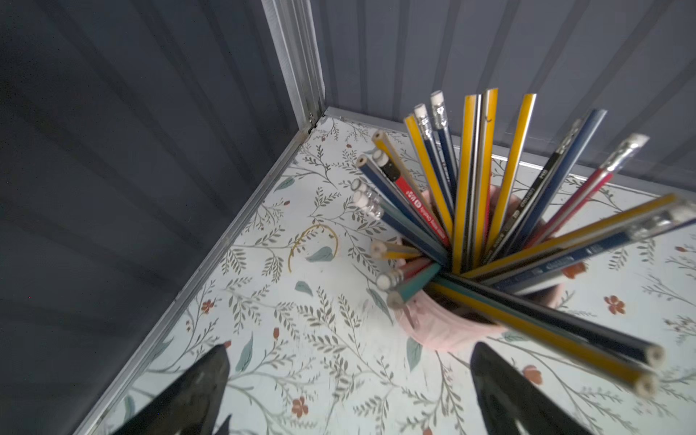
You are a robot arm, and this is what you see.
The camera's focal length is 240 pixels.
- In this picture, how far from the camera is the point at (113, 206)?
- Around 0.228 m.
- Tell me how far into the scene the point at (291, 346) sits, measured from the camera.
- Around 0.238 m.
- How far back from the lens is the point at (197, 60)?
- Around 0.258 m.
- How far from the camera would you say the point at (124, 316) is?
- Around 0.264 m.
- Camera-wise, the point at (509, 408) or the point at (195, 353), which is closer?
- The point at (509, 408).
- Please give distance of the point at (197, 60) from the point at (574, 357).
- Around 0.359 m.
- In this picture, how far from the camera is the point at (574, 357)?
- Around 0.090 m.
